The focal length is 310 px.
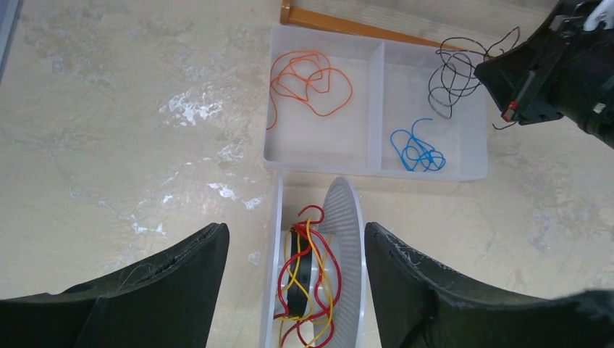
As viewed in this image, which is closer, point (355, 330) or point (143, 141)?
point (355, 330)

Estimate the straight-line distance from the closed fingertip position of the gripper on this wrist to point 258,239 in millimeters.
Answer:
268

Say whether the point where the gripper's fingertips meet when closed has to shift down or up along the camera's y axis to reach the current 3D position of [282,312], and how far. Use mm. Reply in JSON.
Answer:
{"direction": "down", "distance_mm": 91}

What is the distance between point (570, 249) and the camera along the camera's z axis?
0.47m

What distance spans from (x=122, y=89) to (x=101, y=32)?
0.08 metres

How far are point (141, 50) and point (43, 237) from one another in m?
0.26

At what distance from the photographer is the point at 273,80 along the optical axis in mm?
423

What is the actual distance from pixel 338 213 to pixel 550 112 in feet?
0.69

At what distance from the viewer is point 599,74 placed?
218 mm

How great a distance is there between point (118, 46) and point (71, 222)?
0.23 m

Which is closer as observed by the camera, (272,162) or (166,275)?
(166,275)

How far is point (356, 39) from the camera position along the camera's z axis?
40.0 centimetres

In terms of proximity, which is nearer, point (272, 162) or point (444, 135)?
point (272, 162)

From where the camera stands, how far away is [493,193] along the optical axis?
0.46 meters

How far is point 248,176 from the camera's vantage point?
0.41 m

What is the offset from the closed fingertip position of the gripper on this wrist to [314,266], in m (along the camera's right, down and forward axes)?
(0.010, 0.052, 0.121)

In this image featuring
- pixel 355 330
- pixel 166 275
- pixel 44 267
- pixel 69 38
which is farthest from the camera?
pixel 69 38

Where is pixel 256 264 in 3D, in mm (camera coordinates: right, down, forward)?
(-71, 113, 399)

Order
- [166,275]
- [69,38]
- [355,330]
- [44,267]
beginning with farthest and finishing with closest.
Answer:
[69,38] > [44,267] > [355,330] > [166,275]

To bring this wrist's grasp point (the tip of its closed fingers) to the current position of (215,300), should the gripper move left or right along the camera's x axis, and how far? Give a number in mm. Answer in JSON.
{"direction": "left", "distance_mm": 32}

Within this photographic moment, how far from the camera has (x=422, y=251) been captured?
17.13 inches

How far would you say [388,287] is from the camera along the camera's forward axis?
0.10 m

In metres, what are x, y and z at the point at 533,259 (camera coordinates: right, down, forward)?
(0.332, 0.123, 0.460)

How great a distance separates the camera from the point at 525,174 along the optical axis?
1.551 feet

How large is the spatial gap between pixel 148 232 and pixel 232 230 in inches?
4.06

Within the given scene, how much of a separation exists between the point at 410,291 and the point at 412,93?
421 millimetres

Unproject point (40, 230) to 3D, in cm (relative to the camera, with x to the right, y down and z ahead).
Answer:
(-32.2, 6.4, 36.6)
